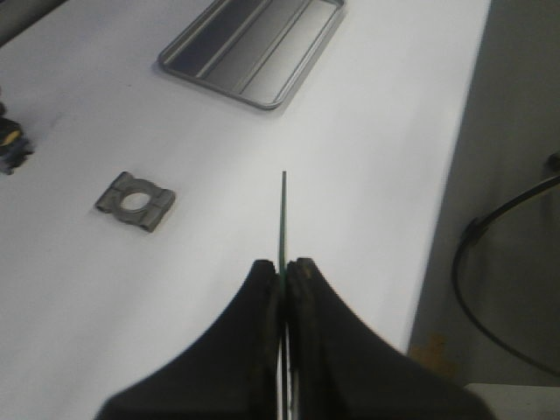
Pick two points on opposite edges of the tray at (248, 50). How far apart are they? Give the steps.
Physical size ≈ 17.9 cm
Edge pixels: (160, 54), (317, 54)
Size in pixels = 317 − 160 = 157 px
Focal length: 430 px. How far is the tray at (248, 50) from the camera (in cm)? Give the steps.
Depth = focal length × physical size ÷ size in pixels = 430 × 17.9 ÷ 157 = 49.0 cm
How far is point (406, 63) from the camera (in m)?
0.517
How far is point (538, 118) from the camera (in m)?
1.626
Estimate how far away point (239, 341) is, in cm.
7.7
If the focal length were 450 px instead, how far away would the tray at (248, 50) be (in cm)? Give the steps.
Depth = focal length × physical size ÷ size in pixels = 450 × 17.9 ÷ 157 = 51.3 cm
